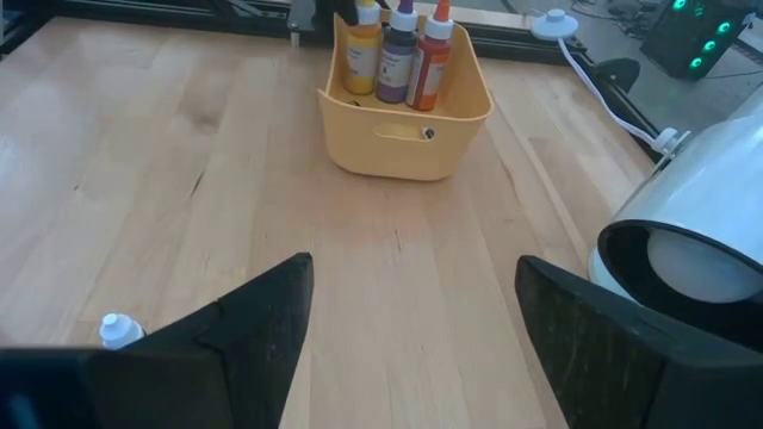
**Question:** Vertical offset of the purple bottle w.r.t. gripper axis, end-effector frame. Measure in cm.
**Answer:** 7.3 cm up

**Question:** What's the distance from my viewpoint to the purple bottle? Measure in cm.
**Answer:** approximately 37.8 cm

